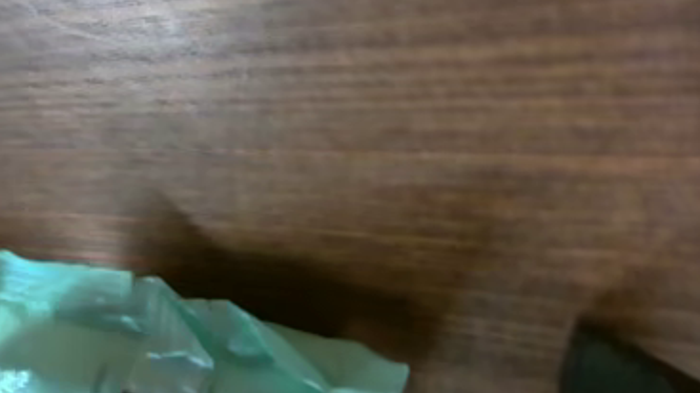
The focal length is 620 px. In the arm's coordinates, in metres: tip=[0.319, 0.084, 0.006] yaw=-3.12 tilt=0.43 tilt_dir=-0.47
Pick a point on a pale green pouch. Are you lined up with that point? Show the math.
Pale green pouch: at (134, 376)
Going straight down, the gripper lands at: (273, 339)
Error right in the image ≈ -0.019 m
Error up in the image ≈ -0.006 m
Image right, in the arm's axes = (cos(yaw), sin(yaw)) = (cos(-3.12), sin(-3.12)) = (-1.000, -0.022)
Image up, in the arm's axes = (-sin(yaw), cos(yaw)) = (0.022, -1.000)
Move = error right · image right + error up · image up = -0.019 · (-1.000, -0.022) + (-0.006) · (0.022, -1.000) = (0.019, 0.006) m
Goal = tip + move = (0.319, 0.084) + (0.019, 0.006) = (0.338, 0.090) m
Length of the move = √(0.019² + 0.006²) = 0.01992 m
Lined up (within 0.02 m)? 0.01992 < 0.02, so yes
